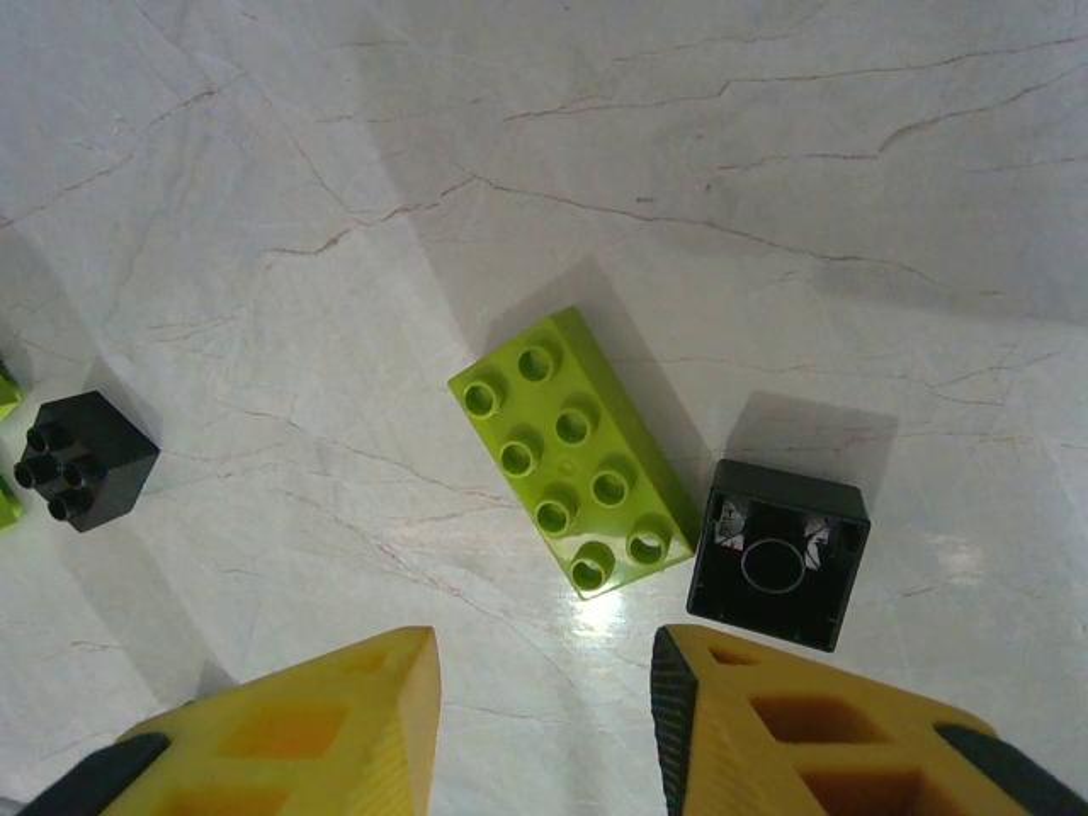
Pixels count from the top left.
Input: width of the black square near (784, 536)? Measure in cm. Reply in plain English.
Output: The estimated width of the black square near (784, 536) is 3.2 cm.
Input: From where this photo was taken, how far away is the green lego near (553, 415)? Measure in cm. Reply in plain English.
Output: The distance from the camera to the green lego near (553, 415) is 15.3 cm.
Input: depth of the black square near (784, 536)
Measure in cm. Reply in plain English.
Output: The distance from the camera to the black square near (784, 536) is 14.0 cm.
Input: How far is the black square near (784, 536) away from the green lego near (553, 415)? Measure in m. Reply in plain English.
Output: A straight line from the black square near (784, 536) to the green lego near (553, 415) would be 0.056 m long.
